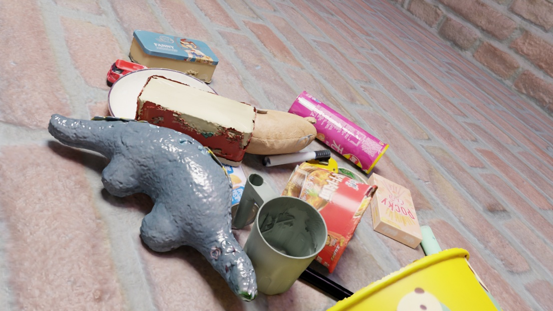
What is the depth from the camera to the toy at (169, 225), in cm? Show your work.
Edges: (96, 117), (252, 299)
Physical size across the line of sight ≈ 30.4 cm
Size in the image = √((252 - 96)² + (299 - 117)²) = 240 px
Focal length ≈ 460 px
Distance = focal length × physical size / size in the image = 460 × 30.4 / 240 = 58.3 cm
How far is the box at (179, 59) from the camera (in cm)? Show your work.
Edges: (132, 41), (217, 64)
Physical size across the line of sight ≈ 17.8 cm
Size in the image = √((217 - 132)² + (64 - 41)²) = 88 px
Distance = focal length × physical size / size in the image = 460 × 17.8 / 88 = 93.0 cm
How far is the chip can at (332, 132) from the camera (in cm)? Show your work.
Edges: (294, 101), (379, 160)
Physical size across the line of sight ≈ 21.6 cm
Size in the image = √((379 - 294)² + (160 - 101)²) = 103 px
Distance = focal length × physical size / size in the image = 460 × 21.6 / 103 = 96.5 cm
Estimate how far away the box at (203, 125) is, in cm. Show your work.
Edges: (142, 87), (250, 139)
Physical size across the line of sight ≈ 17.1 cm
Size in the image = √((250 - 142)² + (139 - 87)²) = 120 px
Distance = focal length × physical size / size in the image = 460 × 17.1 / 120 = 65.6 cm
